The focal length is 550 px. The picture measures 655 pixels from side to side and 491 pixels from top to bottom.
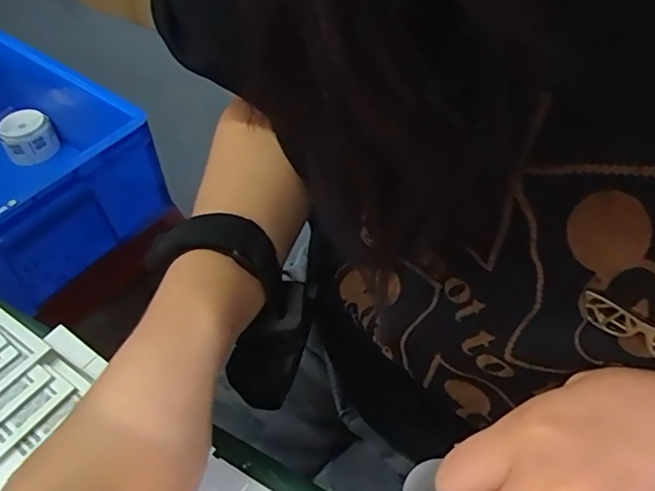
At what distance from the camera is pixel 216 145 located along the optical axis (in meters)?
0.32

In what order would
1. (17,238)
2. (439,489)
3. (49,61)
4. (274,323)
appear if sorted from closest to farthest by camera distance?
(439,489) → (274,323) → (17,238) → (49,61)

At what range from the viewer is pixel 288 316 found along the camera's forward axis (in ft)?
0.87

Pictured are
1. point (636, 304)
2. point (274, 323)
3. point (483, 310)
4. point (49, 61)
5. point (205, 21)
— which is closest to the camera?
point (636, 304)

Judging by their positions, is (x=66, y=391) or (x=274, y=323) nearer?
(x=66, y=391)

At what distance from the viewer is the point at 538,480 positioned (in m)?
0.15

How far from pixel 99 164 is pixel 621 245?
21.63 inches

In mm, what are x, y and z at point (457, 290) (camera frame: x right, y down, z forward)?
(56, 20, 240)

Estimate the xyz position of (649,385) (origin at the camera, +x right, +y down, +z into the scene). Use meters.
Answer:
(0.094, 0.041, 0.163)

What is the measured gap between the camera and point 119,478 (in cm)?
16.5

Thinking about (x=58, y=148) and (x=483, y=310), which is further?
(x=58, y=148)

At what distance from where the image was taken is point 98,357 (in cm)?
26.8

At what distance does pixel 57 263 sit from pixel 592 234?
591 millimetres

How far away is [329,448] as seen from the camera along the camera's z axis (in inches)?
16.15

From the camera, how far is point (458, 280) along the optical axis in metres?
0.24

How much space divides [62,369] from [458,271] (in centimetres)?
18.1

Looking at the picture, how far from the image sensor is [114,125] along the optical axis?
0.85 metres

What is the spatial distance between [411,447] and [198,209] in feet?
0.65

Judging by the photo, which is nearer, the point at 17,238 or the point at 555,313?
the point at 555,313

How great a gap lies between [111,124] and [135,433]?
0.77m

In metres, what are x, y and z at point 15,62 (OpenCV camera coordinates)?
(-0.552, -0.324, 0.952)

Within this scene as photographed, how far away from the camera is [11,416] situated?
223mm

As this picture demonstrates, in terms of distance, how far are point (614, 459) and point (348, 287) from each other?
0.18 metres
